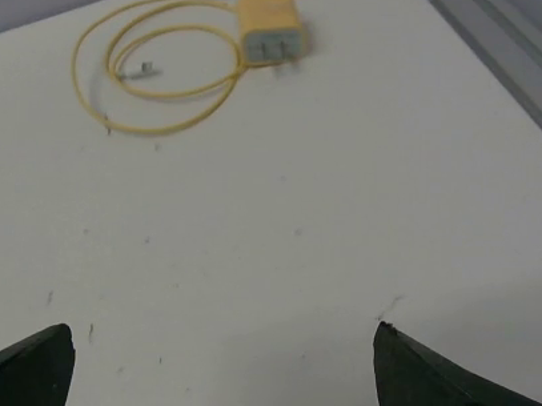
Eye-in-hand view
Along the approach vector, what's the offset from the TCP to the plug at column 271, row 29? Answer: 26.0 cm
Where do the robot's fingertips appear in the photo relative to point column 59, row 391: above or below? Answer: above
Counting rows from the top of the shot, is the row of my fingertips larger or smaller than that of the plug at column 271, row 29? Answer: larger
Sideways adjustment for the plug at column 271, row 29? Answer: 2.4 cm to the right
